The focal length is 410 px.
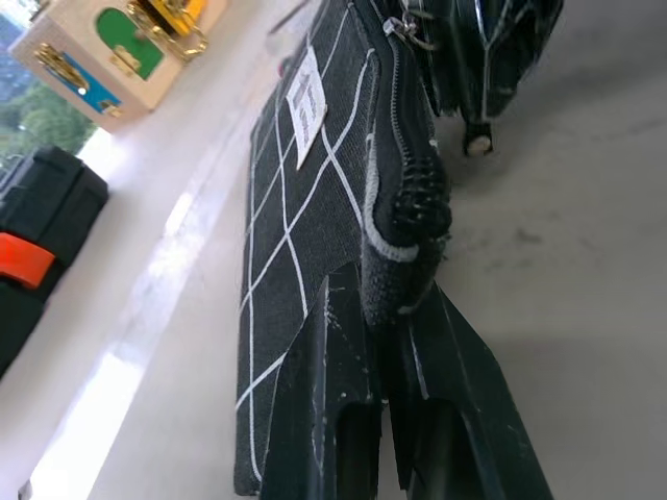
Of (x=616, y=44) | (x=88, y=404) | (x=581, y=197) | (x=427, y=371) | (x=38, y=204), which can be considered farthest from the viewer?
(x=38, y=204)

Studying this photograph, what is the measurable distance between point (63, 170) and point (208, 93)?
13.2 centimetres

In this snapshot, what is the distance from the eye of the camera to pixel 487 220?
12.5 cm

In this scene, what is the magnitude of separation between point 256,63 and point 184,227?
0.17 m

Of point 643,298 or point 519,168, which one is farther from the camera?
point 519,168

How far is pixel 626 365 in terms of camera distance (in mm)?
85

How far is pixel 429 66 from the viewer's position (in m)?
0.10

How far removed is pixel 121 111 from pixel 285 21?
211mm

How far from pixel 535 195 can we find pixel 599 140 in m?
0.02

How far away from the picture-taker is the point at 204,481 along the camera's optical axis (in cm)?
12.6

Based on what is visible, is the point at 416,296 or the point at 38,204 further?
the point at 38,204

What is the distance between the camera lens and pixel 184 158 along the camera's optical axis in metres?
0.30

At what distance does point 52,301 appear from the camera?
0.945ft

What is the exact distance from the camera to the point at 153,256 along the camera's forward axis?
0.24 m

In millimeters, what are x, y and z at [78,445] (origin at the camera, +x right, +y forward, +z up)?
(-110, 176, -84)

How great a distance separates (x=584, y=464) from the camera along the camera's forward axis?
8.0 cm

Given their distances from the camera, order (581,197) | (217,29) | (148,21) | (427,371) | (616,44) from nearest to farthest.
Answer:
(427,371)
(581,197)
(616,44)
(148,21)
(217,29)

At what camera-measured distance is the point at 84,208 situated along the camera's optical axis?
0.32 metres

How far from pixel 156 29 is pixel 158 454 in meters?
0.43

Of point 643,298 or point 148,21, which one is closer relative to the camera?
point 643,298

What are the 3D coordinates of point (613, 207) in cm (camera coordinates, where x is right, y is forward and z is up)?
(7.2, 10.5, 1.1)

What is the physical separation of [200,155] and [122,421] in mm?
181

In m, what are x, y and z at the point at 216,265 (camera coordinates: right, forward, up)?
(-0.055, 0.195, -0.006)
